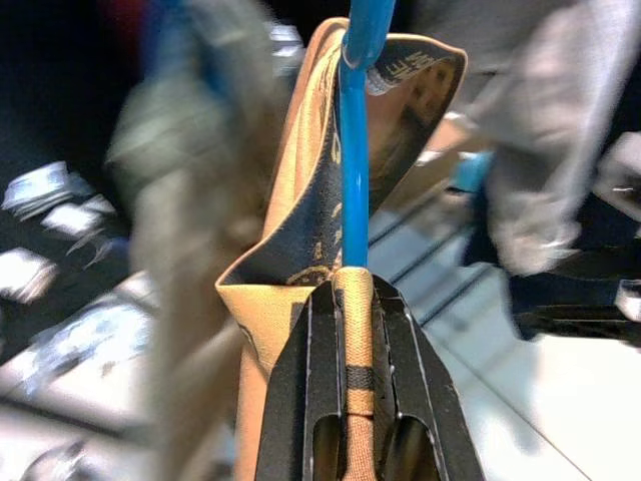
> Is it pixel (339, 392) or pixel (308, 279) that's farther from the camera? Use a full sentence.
Between pixel (339, 392) and pixel (308, 279), the more distant from the lens is pixel (308, 279).
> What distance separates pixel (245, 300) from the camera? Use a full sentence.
Seen from the camera, pixel (245, 300) lies at a depth of 12.3 centimetres.
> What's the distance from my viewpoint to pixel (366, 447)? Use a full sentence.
The camera sees pixel (366, 447) at a depth of 7.5 centimetres.
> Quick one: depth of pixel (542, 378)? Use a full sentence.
The image puts pixel (542, 378) at a depth of 83.3 centimetres.
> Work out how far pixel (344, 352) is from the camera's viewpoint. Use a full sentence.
Pixel (344, 352) sits 7.7 centimetres from the camera.
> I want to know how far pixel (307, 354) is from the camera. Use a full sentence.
Relative to the camera, pixel (307, 354) sits at a depth of 7.7 centimetres.
